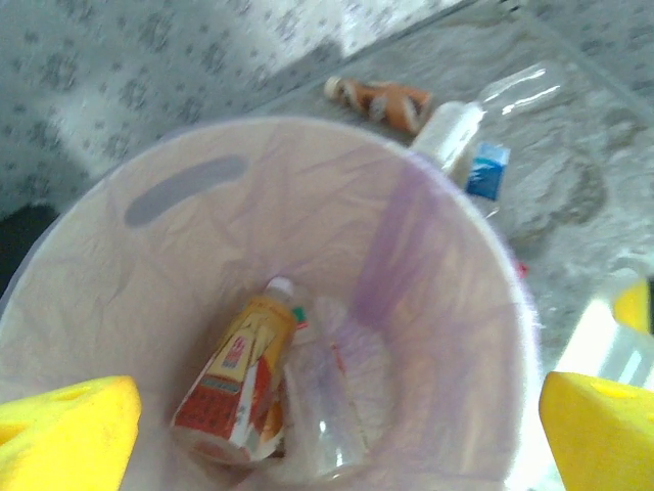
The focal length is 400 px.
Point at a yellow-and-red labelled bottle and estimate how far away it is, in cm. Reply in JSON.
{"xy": [230, 378], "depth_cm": 34.0}
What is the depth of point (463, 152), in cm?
54.3
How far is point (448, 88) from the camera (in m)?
0.65
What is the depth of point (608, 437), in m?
0.07
